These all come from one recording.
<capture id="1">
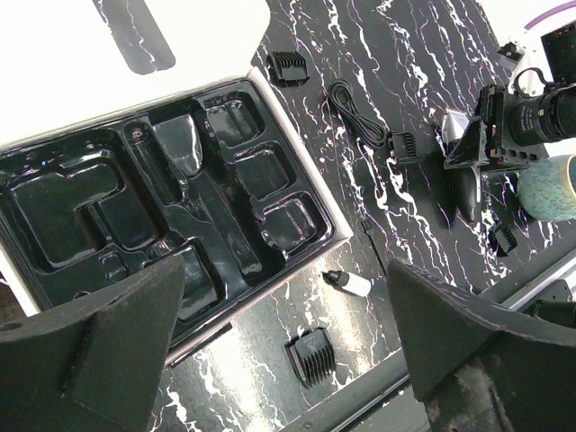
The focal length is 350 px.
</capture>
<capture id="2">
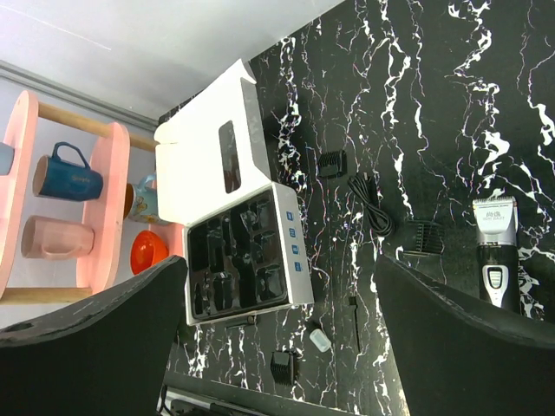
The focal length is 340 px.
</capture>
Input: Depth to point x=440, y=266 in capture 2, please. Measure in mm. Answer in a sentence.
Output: The depth is 445 millimetres.
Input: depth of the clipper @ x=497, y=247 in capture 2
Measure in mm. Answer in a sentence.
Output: I'd estimate 372 millimetres.
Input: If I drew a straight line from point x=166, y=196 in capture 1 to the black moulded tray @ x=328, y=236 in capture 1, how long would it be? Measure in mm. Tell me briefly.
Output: Estimated: 163 millimetres.
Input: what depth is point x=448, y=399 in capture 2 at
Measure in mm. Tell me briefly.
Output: 81 millimetres from the camera.
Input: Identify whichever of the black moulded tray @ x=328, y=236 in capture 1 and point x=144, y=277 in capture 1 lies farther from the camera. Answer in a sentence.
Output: The more distant is the black moulded tray @ x=328, y=236 in capture 1.
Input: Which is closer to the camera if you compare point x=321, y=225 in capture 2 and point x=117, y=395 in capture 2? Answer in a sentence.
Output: It's point x=117, y=395 in capture 2.
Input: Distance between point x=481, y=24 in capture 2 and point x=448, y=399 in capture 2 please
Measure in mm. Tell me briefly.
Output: Somewhere around 539 millimetres.
